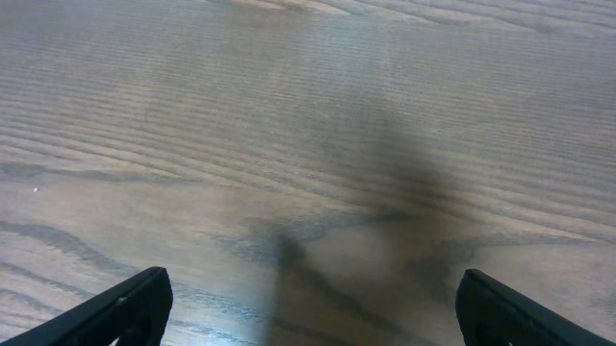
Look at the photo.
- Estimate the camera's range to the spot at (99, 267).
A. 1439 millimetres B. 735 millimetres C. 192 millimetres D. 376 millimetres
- C
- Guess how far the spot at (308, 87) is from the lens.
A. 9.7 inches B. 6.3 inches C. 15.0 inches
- A
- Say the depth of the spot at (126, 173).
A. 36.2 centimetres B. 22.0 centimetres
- B
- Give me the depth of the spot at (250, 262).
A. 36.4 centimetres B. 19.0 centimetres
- B
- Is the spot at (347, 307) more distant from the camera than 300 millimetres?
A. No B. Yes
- A
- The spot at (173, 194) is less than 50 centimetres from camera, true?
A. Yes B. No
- A
